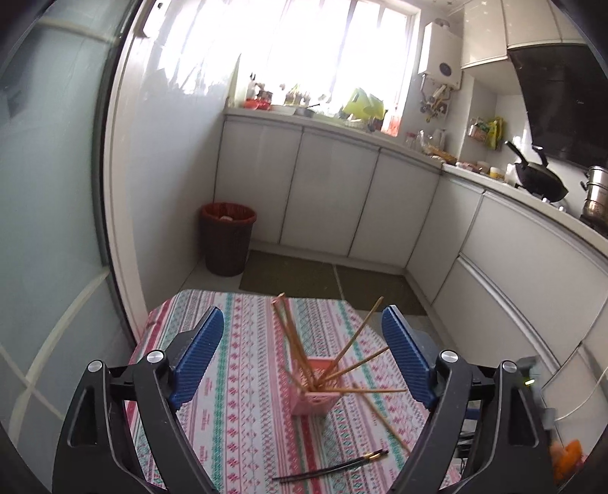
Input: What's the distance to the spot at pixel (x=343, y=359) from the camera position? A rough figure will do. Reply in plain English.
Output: In camera coordinates, the spot at pixel (x=343, y=359) has a depth of 487 mm.
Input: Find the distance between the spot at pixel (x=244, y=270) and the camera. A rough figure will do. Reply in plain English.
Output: The range from the camera to the spot at pixel (x=244, y=270) is 1162 mm.
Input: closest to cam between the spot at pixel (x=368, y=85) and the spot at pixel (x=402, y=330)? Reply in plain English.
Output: The spot at pixel (x=368, y=85) and the spot at pixel (x=402, y=330) differ in depth, and the closer of them is the spot at pixel (x=402, y=330).
